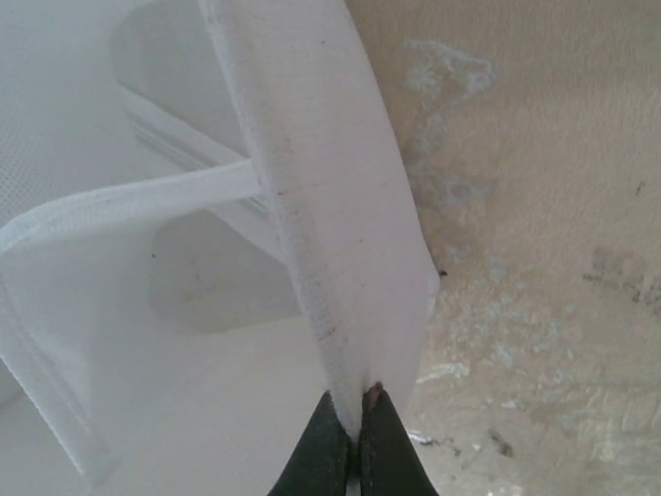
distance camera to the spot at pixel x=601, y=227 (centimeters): 15
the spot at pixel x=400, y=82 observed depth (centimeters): 16
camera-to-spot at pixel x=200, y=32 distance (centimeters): 17
